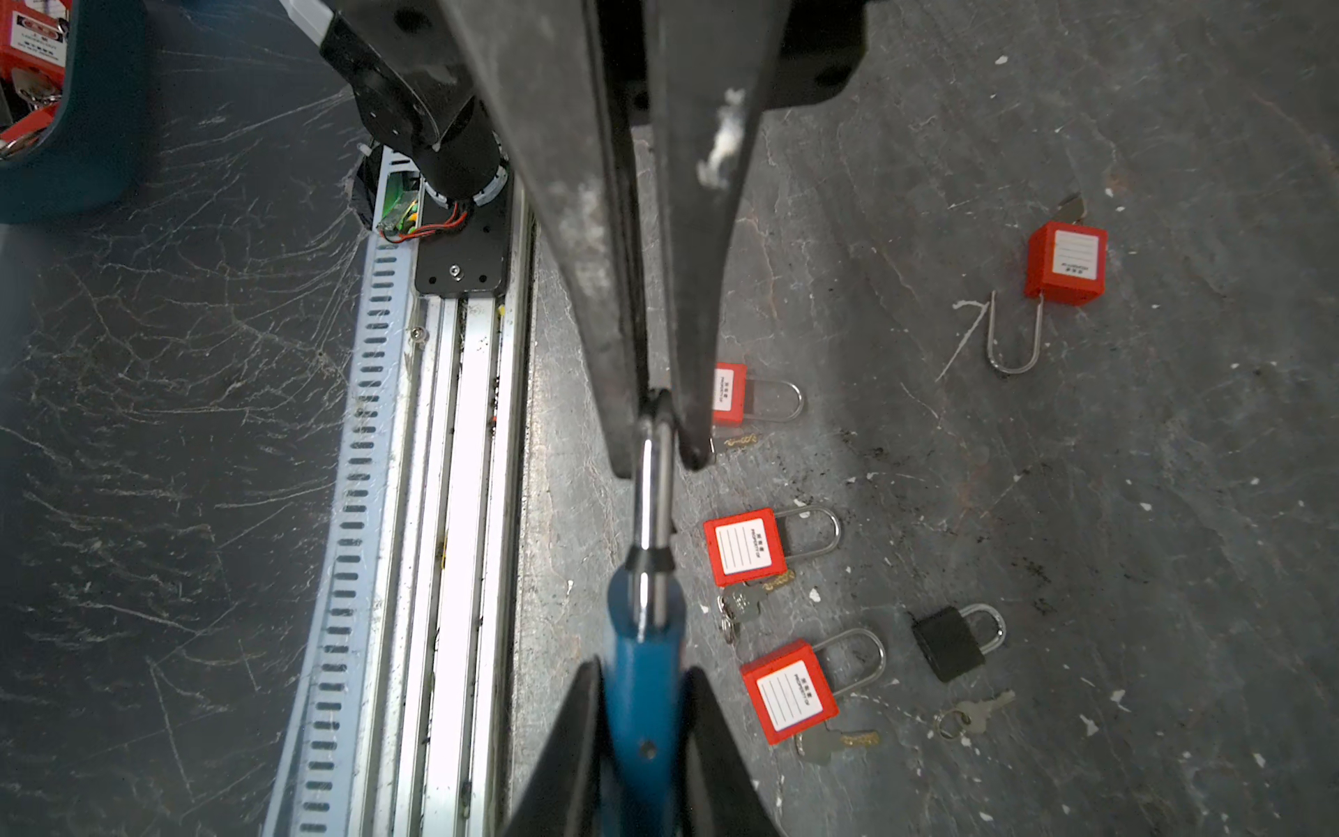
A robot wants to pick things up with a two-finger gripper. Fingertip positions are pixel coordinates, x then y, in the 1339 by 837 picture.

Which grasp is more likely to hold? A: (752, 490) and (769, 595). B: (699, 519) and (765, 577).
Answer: A

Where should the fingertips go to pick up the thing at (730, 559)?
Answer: [[731, 503], [733, 594]]

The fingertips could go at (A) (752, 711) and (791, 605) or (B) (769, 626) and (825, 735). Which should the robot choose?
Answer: B

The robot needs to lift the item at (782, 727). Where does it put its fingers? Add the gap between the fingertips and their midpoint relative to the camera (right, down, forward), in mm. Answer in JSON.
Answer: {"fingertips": [[736, 709], [833, 662]], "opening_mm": 66, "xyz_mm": [89, 154, 290]}

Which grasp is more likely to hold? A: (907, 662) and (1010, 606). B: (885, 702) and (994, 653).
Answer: A

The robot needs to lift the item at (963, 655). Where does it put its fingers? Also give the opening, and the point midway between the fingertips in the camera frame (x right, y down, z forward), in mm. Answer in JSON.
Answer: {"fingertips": [[936, 588], [983, 683]], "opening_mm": 55, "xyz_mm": [198, 125, 292]}

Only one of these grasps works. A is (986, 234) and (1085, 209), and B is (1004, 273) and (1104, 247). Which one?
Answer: B

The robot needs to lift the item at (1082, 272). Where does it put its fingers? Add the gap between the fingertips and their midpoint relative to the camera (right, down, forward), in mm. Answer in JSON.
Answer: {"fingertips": [[1029, 218], [1085, 324]], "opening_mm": 82, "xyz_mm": [296, -99, 334]}

